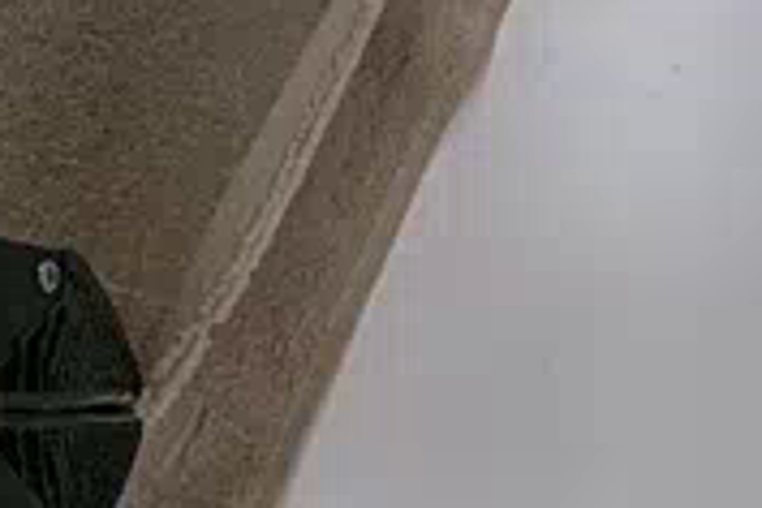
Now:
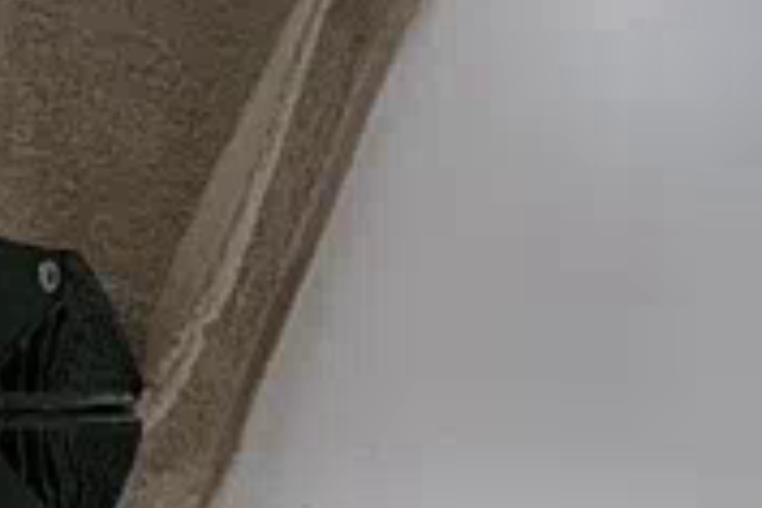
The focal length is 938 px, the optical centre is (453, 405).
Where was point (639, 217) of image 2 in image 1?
[669, 403]
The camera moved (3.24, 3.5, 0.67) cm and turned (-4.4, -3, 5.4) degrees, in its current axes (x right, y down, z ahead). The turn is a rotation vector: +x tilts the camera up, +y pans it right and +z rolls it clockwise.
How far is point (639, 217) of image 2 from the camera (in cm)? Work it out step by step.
In image 1: (669, 403)
Lens distortion: small
Corrected for the turn = (669, 403) rotated by (4.4, 3, -5.4) degrees = (718, 307)
Shift in y = 307 − 217 = 90 px
Pixels from centre = 307 − 405 = -98 px
Depth = (focal length × move down − pixels from centre × move ahead) / shift = (938 × 3.5 − (-98) × 0.67) / 90 = (3283 − (-65.66)) / 90 = 3348.66 / 90 = 37.2 cm
